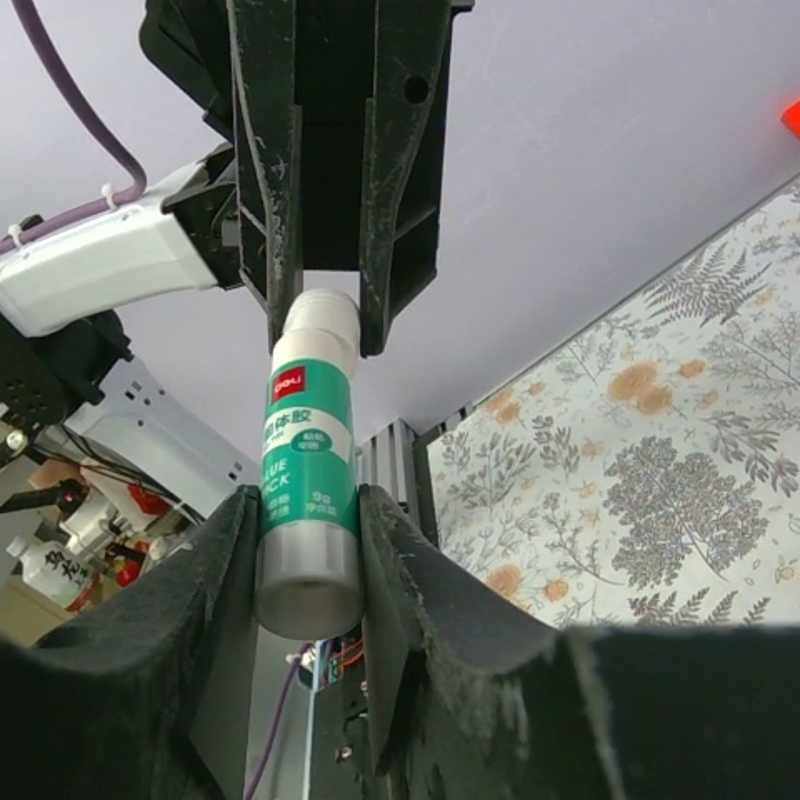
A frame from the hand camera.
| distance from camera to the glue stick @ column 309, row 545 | 0.12 m |
